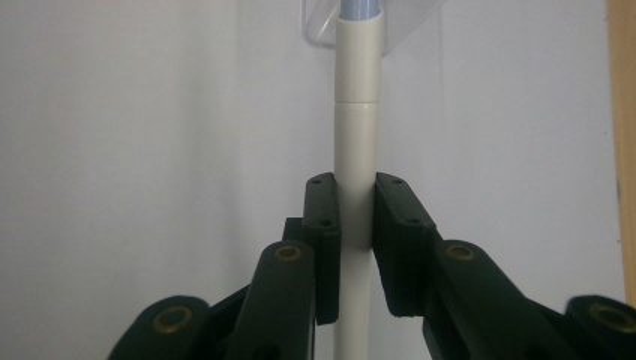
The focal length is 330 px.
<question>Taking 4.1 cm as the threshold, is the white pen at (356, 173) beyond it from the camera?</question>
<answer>yes</answer>
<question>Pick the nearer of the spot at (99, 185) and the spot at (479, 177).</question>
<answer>Between the spot at (99, 185) and the spot at (479, 177), the one that comes first in depth is the spot at (99, 185).</answer>
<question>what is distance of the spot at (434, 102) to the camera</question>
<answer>The camera's distance to the spot at (434, 102) comes out to 23.0 cm.</answer>
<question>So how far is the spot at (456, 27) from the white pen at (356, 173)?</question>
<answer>The actual distance between the spot at (456, 27) and the white pen at (356, 173) is close to 21.5 cm.</answer>
